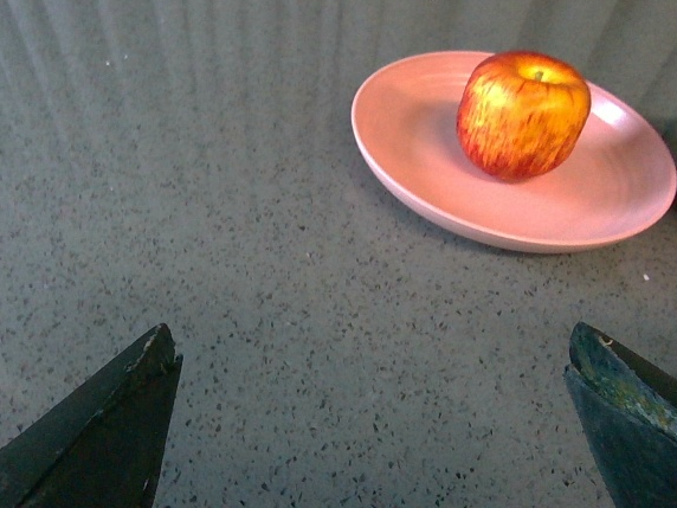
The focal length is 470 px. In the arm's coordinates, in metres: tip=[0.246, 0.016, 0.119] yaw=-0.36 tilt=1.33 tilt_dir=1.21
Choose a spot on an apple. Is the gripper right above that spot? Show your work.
Apple: at (524, 105)
Where the gripper would land: (326, 491)
Offset right in the picture: about 0.100 m
Offset up in the picture: about 0.167 m
Picture right, in the arm's axes = (cos(yaw), sin(yaw)) = (cos(-0.36), sin(-0.36)) = (0.936, -0.352)
Picture up, in the arm's axes = (-sin(yaw), cos(yaw)) = (0.352, 0.936)
Move = offset right * picture right + offset up * picture up = 0.100 * (0.936, -0.352) + 0.167 * (0.352, 0.936) = (0.152, 0.121) m
Target = tip + move = (0.246, 0.016) + (0.152, 0.121) = (0.398, 0.137) m
Distance to move = sqrt(0.152^2 + 0.121^2) = 0.194 m
Lined up (within 0.02 m)? 0.194 >= 0.02, so no
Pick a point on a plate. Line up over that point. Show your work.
Plate: at (613, 187)
Where the gripper would land: (326, 491)
Offset right in the picture: about 0.175 m
Offset up in the picture: about 0.170 m
Picture right, in the arm's axes = (cos(yaw), sin(yaw)) = (cos(-0.36), sin(-0.36)) = (0.936, -0.352)
Picture up, in the arm's axes = (-sin(yaw), cos(yaw)) = (0.352, 0.936)
Move = offset right * picture right + offset up * picture up = 0.175 * (0.936, -0.352) + 0.170 * (0.352, 0.936) = (0.224, 0.098) m
Target = tip + move = (0.246, 0.016) + (0.224, 0.098) = (0.470, 0.114) m
Distance to move = sqrt(0.224^2 + 0.098^2) = 0.244 m
Already lined up (within 0.02 m)? 0.244 >= 0.02, so no
